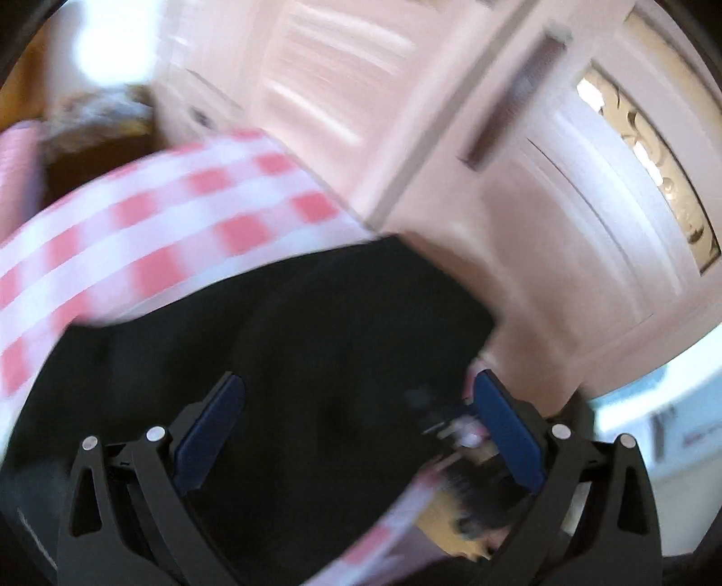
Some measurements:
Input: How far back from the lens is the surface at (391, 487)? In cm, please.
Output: 19.4 cm
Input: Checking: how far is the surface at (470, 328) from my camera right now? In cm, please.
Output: 26.4 cm
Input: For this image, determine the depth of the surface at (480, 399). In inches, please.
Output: 4.0 in
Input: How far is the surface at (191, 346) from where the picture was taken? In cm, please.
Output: 19.3 cm
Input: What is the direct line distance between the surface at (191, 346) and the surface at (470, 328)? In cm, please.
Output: 25.9 cm
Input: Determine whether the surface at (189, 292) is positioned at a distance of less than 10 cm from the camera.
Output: Nope
